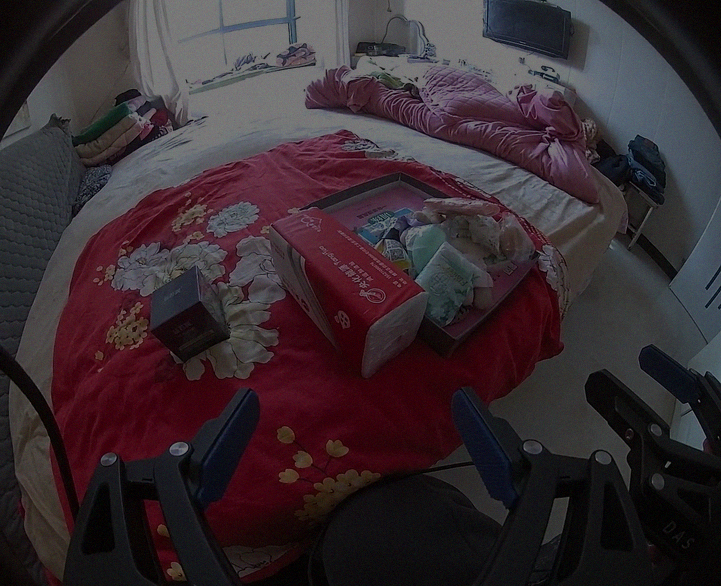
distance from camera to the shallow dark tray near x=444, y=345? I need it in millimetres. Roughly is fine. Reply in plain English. Roughly 275mm.
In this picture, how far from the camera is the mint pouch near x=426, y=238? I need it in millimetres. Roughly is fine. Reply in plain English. Roughly 302mm from the viewpoint.
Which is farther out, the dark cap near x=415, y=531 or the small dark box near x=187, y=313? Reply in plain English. It would be the small dark box.
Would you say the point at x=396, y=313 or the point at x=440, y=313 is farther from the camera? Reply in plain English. My answer is the point at x=440, y=313.
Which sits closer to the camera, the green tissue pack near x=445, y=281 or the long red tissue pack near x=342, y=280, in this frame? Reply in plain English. It looks like the long red tissue pack is nearer.
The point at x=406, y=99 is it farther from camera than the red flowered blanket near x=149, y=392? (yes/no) yes
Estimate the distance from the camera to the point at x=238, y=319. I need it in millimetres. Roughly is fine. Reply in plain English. 322mm.
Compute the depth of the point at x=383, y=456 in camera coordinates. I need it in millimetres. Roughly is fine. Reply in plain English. I'd say 234mm.
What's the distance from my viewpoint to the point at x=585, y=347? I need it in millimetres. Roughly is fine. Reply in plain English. Its depth is about 822mm.
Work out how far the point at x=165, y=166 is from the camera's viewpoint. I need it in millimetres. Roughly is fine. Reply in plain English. The point at x=165, y=166 sits about 733mm away.
